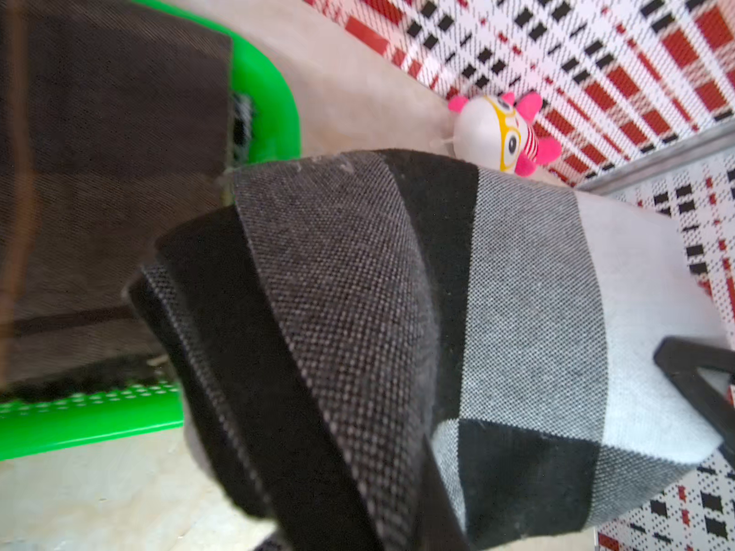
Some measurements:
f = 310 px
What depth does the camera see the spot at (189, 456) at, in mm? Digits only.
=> 265
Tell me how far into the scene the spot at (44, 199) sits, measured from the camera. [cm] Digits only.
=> 18.5
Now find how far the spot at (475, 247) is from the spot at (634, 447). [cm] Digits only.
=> 12.4
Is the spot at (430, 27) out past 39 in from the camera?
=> No
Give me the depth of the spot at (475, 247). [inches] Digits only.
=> 5.9
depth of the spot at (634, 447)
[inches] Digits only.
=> 5.8
